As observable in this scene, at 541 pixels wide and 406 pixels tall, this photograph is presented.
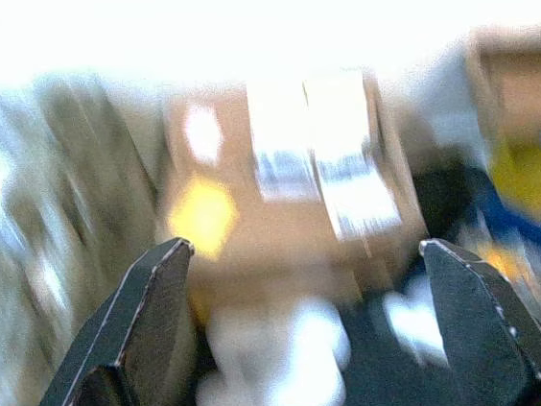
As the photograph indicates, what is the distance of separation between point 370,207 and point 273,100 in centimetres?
25.9

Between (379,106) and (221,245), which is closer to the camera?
(221,245)

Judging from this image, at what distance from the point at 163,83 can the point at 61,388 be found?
2.117 feet

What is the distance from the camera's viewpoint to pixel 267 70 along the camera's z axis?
0.648m

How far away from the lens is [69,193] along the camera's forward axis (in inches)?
20.22

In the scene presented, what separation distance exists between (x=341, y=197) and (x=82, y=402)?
62.8 cm

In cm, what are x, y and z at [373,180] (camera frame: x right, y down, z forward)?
(18.2, -3.8, 68.0)

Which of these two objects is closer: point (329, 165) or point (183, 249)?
point (183, 249)

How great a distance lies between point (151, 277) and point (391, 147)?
2.155 ft

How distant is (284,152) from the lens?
720mm

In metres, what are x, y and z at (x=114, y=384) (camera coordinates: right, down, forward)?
(-0.026, 0.031, 0.067)

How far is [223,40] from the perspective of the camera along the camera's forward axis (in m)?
0.593

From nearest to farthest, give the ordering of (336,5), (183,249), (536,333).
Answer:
(536,333) → (183,249) → (336,5)

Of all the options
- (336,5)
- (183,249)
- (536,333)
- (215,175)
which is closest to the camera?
(536,333)

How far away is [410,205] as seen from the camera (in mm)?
620

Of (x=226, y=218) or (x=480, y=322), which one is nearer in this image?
(x=480, y=322)

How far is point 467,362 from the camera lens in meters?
0.084

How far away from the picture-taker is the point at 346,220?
25.04 inches

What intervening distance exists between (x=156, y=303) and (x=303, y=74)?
63.3 centimetres

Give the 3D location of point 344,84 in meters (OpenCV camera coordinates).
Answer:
(0.133, -0.211, 0.691)

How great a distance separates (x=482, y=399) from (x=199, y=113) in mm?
690

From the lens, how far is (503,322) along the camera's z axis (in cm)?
7.1

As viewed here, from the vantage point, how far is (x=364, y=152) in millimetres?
711
